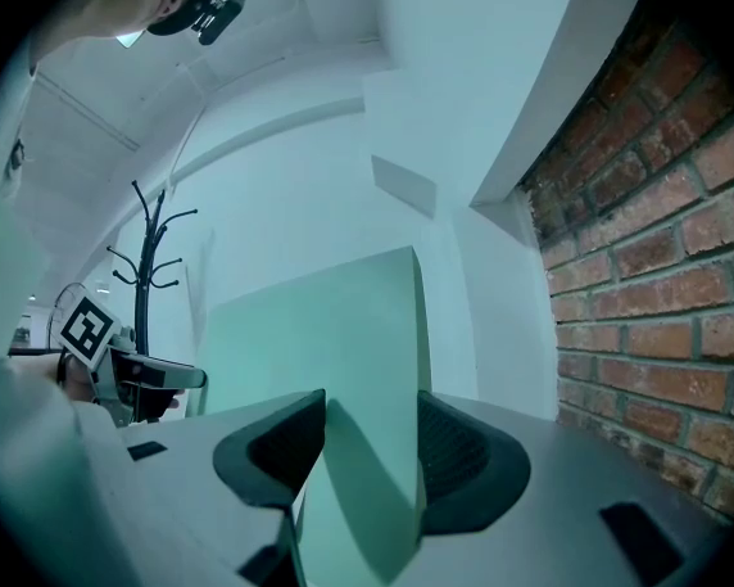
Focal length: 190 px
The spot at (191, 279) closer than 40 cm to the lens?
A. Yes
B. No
B
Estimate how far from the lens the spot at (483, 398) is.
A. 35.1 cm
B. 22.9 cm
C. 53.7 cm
A
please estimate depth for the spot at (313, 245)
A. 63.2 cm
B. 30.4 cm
A
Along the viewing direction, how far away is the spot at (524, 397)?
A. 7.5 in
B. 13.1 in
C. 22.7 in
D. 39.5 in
B
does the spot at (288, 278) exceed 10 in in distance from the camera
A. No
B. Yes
B
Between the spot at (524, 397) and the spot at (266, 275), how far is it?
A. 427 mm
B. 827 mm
B
